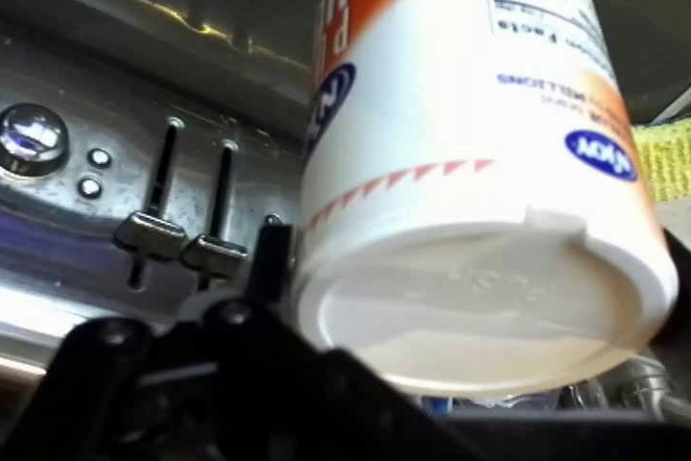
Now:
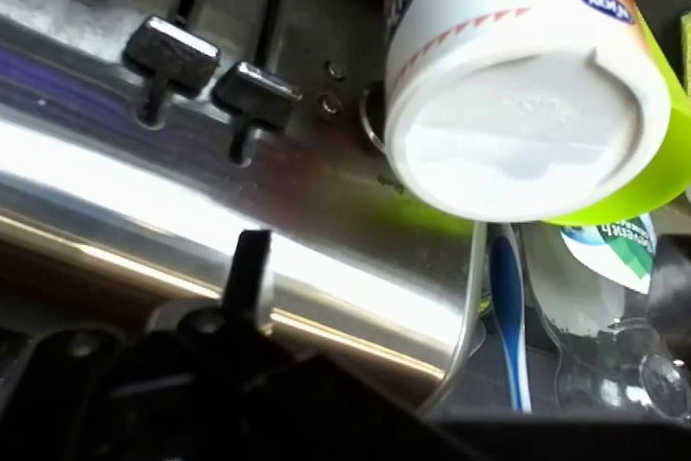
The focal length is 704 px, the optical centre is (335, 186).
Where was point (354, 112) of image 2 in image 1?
hidden
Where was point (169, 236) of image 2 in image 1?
hidden
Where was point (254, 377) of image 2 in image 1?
on the gripper
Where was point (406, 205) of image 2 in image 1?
hidden
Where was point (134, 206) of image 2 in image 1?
hidden
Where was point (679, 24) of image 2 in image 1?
hidden
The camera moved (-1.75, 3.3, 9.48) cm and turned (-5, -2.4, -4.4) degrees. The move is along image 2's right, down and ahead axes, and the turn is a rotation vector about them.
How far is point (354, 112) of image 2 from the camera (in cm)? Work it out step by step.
In image 1: hidden, so can't triangulate
Estimated depth ~ 29.2 cm
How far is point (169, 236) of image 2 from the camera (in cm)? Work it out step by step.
In image 1: hidden, so can't triangulate
Estimated depth ~ 23.8 cm
